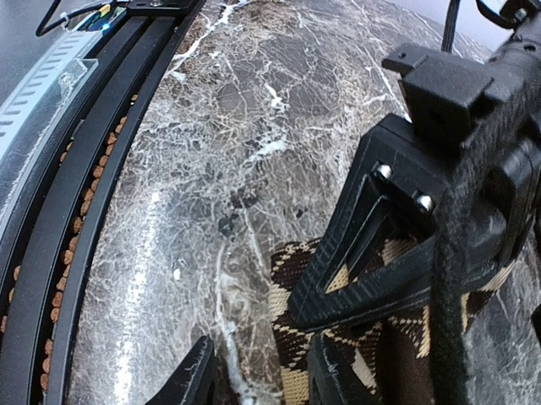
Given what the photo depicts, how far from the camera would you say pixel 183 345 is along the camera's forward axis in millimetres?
106

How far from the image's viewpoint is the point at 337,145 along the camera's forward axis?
0.583ft

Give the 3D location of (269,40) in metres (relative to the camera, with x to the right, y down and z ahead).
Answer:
(0.006, -0.149, 0.238)

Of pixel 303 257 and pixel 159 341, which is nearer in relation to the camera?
pixel 159 341

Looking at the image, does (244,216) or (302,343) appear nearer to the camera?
(302,343)

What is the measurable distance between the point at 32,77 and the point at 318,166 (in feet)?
0.773

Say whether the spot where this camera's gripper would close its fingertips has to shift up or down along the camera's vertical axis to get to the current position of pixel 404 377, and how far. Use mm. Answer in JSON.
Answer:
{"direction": "down", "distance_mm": 23}

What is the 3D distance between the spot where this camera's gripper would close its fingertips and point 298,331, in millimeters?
17

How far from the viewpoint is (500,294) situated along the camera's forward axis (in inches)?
5.49

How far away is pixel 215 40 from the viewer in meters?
0.226

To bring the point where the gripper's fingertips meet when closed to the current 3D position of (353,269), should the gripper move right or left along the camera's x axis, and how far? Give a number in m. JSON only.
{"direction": "right", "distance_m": 0.036}

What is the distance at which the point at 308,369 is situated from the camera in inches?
3.67

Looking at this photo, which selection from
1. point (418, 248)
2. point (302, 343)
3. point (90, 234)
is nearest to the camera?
point (418, 248)

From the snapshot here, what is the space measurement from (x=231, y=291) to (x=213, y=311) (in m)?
0.012

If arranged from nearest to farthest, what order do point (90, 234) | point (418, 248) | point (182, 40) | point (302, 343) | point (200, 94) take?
point (418, 248) → point (302, 343) → point (90, 234) → point (200, 94) → point (182, 40)

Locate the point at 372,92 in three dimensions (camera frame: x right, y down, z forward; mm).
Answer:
(92, -93, 220)

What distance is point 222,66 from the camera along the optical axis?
0.205m

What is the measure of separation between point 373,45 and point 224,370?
0.329 m

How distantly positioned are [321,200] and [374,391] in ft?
0.327

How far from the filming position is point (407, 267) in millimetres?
79

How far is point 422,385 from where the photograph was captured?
0.097m

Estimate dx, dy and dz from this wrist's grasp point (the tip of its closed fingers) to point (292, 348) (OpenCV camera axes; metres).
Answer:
(0.011, 0.004, 0.009)

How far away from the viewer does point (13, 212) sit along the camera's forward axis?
0.117 metres

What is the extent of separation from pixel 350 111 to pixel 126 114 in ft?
0.522

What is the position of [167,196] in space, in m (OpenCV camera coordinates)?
(-0.048, -0.004, 0.140)

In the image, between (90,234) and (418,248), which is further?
(90,234)
